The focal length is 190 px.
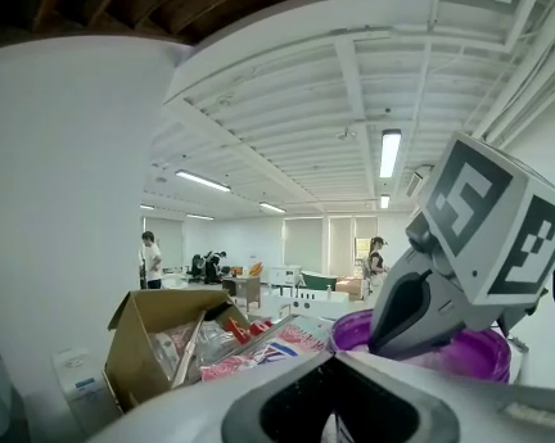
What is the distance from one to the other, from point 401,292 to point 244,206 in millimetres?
4882

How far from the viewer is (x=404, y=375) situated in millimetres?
51

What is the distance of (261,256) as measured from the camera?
475.2 centimetres

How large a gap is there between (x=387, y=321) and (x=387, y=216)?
457.9 centimetres

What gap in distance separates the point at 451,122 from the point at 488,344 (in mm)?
2559

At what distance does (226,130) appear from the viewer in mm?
2536

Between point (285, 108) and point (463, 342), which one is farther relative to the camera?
point (285, 108)

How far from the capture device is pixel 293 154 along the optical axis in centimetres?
309.0

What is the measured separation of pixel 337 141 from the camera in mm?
2539

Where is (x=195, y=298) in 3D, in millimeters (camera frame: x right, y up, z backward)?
(-391, -340, -862)

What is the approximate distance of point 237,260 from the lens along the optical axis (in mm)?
4914

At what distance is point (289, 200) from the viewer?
15.545 ft

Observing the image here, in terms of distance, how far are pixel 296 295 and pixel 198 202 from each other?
3.545 meters

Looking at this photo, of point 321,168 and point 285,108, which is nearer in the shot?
point 285,108

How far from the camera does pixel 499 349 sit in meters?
0.072

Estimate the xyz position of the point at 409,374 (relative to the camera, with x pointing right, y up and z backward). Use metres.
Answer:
(0.051, -0.062, -0.051)

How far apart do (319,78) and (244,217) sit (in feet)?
12.716

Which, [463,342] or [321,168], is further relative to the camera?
[321,168]

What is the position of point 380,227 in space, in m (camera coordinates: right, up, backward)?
(2.341, -0.091, -4.030)

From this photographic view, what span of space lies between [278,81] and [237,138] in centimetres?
117.9

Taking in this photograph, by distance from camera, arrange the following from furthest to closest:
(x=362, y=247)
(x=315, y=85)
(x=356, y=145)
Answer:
(x=362, y=247)
(x=356, y=145)
(x=315, y=85)

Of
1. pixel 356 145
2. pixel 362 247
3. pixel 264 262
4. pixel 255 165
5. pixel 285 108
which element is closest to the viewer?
pixel 285 108

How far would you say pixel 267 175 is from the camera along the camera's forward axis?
11.812 ft
